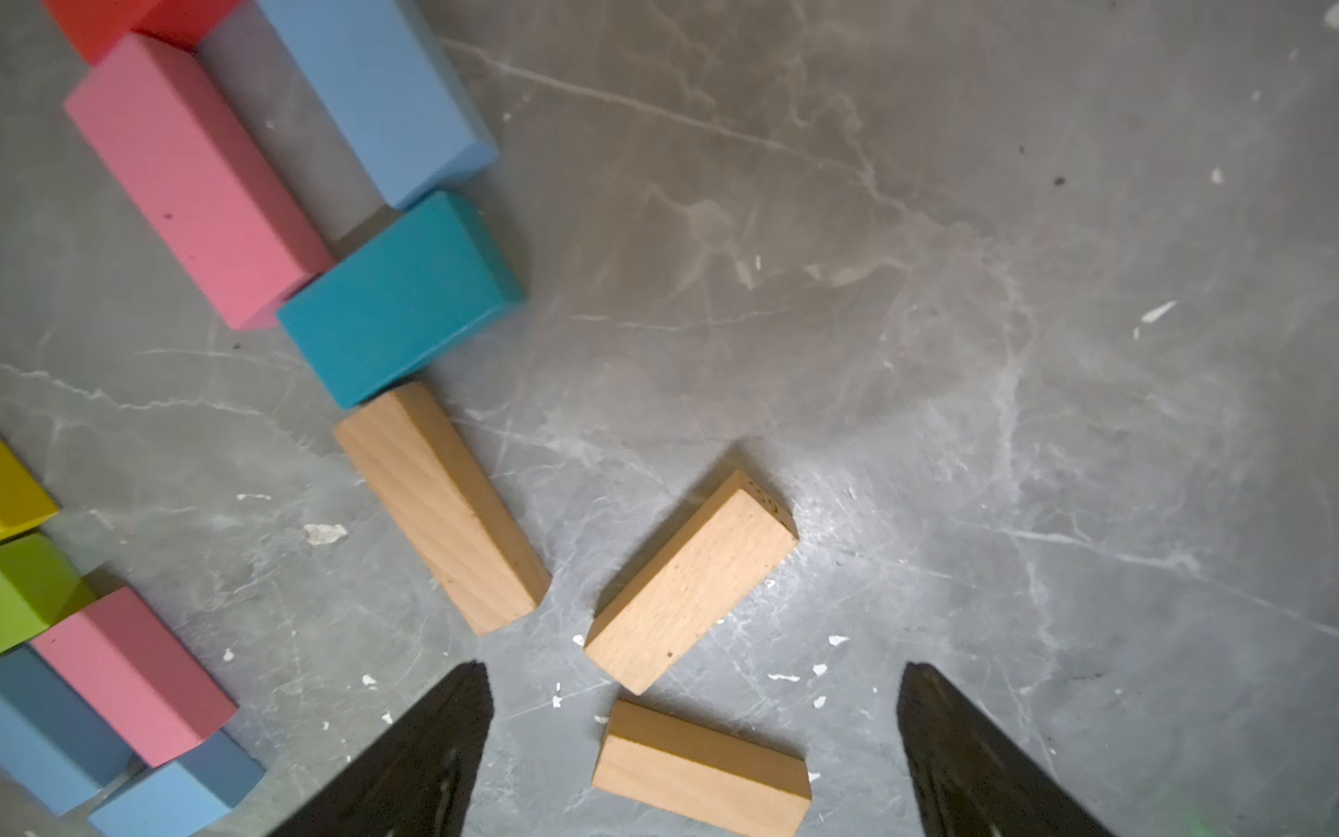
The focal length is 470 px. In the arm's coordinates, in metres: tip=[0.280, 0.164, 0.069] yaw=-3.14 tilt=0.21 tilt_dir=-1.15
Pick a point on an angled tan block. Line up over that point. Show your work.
Angled tan block: at (690, 586)
Going straight down, the gripper lands at: (699, 555)
Error right in the picture ≈ -0.003 m
Error up in the picture ≈ -0.010 m
Picture right, in the arm's axes = (cos(yaw), sin(yaw)) = (cos(-3.14), sin(-3.14)) = (-1.000, -0.002)
Picture up, in the arm's axes = (-sin(yaw), cos(yaw)) = (0.002, -1.000)
Move = error right · picture right + error up · picture up = -0.003 · (-1.000, -0.002) + (-0.010) · (0.002, -1.000) = (0.003, 0.010) m
New position = tip + move = (0.280, 0.164) + (0.003, 0.010) = (0.283, 0.174) m
Distance to move = √(0.003² + 0.010²) = 0.010 m
Lined up to begin with (within 0.02 m)? 0.010 < 0.02, so yes
